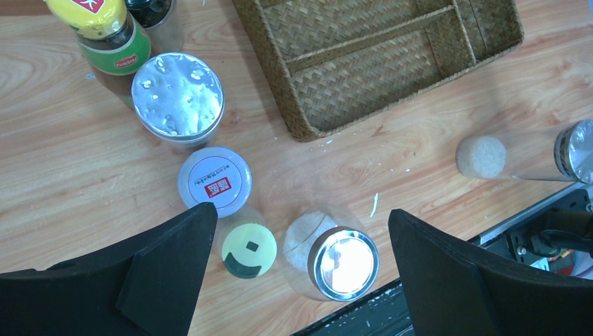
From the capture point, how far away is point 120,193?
1.038 ft

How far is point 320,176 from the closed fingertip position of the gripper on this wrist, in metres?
0.239

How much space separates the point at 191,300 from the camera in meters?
0.119

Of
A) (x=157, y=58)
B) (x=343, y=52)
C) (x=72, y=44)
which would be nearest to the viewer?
(x=157, y=58)

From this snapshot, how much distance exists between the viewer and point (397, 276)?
42.3 cm

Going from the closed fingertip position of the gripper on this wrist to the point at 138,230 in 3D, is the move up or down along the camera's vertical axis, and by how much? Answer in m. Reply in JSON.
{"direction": "down", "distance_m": 0.045}

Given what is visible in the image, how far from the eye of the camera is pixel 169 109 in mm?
193

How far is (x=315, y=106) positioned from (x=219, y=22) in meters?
0.149

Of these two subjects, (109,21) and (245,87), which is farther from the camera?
(245,87)

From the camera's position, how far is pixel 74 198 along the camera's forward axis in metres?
0.303

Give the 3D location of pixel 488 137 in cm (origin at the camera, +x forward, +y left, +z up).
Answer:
(42.5, -26.5, 4.8)

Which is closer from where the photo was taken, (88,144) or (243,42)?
(88,144)

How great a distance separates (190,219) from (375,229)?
33.3 cm

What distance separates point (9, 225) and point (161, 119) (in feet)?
0.753

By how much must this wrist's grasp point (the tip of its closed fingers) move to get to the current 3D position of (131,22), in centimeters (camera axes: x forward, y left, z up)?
(2.7, 10.0, 10.6)

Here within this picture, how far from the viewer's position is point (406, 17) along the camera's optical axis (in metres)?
0.425

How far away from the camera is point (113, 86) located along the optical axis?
0.730 ft

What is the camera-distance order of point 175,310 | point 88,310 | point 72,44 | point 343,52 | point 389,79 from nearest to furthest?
point 88,310, point 175,310, point 72,44, point 343,52, point 389,79

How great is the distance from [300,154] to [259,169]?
0.181 feet

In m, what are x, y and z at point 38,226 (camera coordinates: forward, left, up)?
(0.294, 0.260, -0.054)

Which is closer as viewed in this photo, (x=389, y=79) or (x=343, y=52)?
(x=343, y=52)

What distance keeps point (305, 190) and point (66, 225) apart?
25.8 cm

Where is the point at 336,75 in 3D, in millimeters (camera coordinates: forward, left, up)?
(392, -44, 125)

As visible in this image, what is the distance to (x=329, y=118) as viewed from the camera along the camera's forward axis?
15.33 inches

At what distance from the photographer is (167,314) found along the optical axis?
99mm

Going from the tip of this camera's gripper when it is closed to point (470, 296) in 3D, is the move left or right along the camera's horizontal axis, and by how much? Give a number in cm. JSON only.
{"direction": "right", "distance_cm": 4.2}

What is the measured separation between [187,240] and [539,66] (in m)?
0.635
